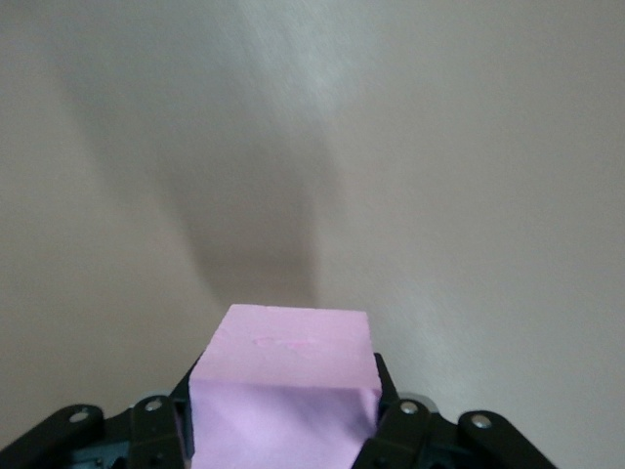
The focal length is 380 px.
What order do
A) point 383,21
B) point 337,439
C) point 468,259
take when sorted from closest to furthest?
1. point 337,439
2. point 383,21
3. point 468,259

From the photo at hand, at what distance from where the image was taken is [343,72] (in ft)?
0.756

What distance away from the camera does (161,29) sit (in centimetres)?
22.9

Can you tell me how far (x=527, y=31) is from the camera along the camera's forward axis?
22.5 centimetres

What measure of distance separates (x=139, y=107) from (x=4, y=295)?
0.158m

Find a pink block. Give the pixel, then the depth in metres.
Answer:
[289,386], 0.114 metres

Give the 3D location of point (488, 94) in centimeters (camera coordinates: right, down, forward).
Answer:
(10.6, -8.9, 23.1)

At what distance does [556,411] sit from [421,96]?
0.767 feet

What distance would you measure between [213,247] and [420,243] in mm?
135

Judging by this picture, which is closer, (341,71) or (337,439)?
(337,439)

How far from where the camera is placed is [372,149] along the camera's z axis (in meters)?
0.237

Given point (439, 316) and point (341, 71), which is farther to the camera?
point (439, 316)

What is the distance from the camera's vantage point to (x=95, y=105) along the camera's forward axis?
0.774 ft

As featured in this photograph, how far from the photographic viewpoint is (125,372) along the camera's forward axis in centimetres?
26.2

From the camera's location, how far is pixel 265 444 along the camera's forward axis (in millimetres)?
119

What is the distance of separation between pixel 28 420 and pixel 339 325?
261 millimetres

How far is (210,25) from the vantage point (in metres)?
0.228

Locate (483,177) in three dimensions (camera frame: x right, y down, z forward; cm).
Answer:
(10.6, -3.9, 23.8)
